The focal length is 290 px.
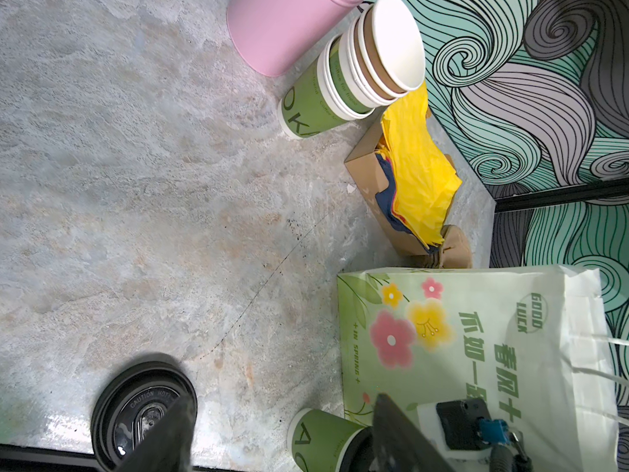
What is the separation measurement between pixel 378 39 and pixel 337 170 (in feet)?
0.704

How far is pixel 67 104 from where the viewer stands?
0.245m

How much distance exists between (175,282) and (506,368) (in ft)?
1.087

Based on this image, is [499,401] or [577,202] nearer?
[499,401]

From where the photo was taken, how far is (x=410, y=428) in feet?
0.259

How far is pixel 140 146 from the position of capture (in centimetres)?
28.3

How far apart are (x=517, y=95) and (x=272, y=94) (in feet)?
1.899

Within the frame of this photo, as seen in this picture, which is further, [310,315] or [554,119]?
[554,119]

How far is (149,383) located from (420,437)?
0.855 feet

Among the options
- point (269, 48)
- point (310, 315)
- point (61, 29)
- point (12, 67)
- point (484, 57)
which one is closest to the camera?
point (12, 67)

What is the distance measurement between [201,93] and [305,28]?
0.446ft

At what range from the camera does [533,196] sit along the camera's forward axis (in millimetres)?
917

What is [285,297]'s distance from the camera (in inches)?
15.25

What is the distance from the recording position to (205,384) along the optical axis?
0.307m

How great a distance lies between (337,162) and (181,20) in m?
0.273

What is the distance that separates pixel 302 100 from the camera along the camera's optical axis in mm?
357

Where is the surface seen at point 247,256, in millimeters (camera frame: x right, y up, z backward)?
(-85, -25, -355)

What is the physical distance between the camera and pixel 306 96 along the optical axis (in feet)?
1.146

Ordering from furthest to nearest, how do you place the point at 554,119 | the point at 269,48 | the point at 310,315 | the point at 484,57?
1. the point at 554,119
2. the point at 484,57
3. the point at 310,315
4. the point at 269,48

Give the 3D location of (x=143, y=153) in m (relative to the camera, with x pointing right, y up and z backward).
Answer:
(-0.178, 0.080, -0.284)

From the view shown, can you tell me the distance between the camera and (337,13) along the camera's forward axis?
0.312 meters

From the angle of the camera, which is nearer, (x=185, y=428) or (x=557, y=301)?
(x=185, y=428)

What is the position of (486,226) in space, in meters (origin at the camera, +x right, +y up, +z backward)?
(0.475, 0.024, -0.875)
